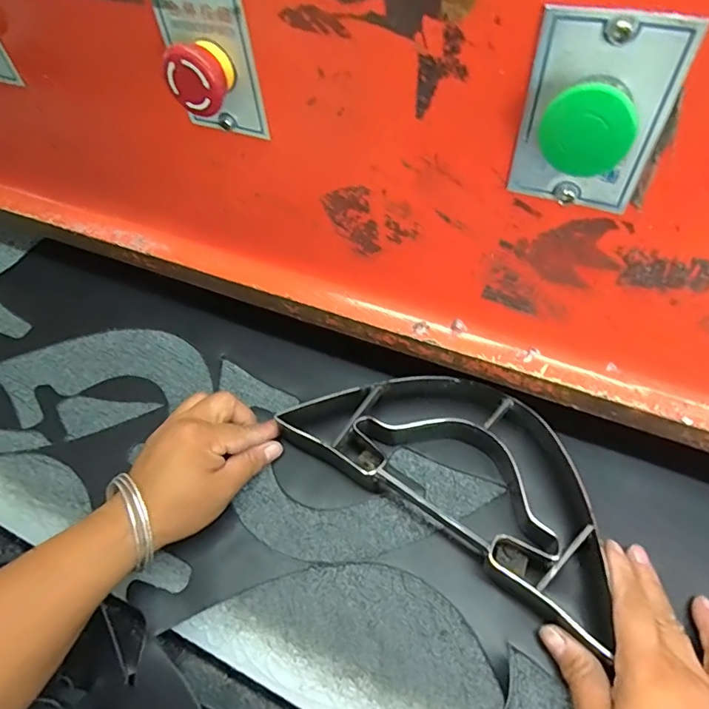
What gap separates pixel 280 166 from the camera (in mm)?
350

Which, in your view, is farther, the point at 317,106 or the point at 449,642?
the point at 449,642

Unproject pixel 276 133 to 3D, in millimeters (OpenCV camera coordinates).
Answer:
(-49, -140, 323)

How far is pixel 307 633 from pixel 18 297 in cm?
44.0

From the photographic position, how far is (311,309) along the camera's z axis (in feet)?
1.366

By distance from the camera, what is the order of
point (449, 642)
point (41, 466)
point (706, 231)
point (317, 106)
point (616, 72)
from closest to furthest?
point (616, 72) < point (706, 231) < point (317, 106) < point (449, 642) < point (41, 466)

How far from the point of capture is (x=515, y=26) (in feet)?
0.732

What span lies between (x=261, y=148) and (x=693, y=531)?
40.4 cm

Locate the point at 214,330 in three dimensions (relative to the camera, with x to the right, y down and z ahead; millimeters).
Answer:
(-131, -23, 478)

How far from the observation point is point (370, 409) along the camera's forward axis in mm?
412

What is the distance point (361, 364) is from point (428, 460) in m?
0.149

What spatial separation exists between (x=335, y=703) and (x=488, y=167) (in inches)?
12.89

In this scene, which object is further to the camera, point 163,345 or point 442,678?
point 163,345

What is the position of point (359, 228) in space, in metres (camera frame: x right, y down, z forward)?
(0.003, -0.087, 0.353)

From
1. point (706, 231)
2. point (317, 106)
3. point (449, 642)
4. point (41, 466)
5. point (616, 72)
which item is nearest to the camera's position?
point (616, 72)

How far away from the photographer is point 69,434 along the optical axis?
0.425m

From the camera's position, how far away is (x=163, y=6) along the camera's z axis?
0.285 m

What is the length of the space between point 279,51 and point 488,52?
0.114 m

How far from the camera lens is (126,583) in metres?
0.350

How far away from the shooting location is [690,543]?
36.0 cm

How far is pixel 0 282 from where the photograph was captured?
20.96 inches

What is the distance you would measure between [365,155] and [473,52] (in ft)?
0.296

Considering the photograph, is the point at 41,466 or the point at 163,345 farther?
the point at 163,345
